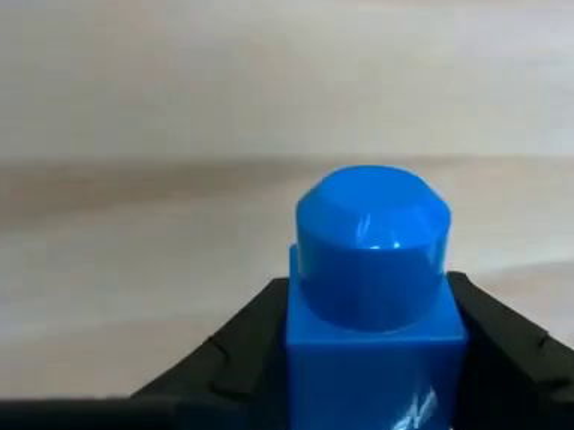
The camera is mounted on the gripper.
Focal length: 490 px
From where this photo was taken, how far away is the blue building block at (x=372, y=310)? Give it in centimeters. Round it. About 8 cm.
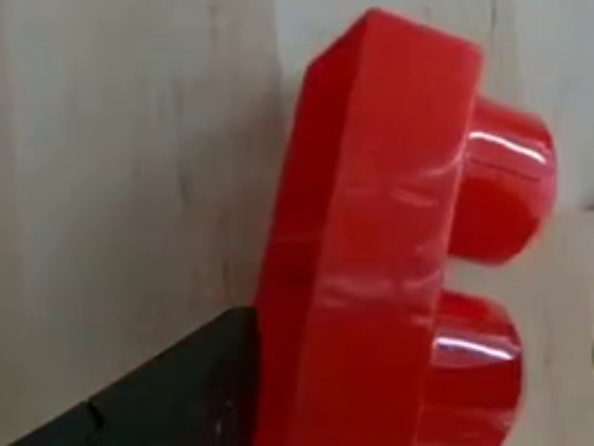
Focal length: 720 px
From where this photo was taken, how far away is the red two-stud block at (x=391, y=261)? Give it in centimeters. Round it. About 9 cm.
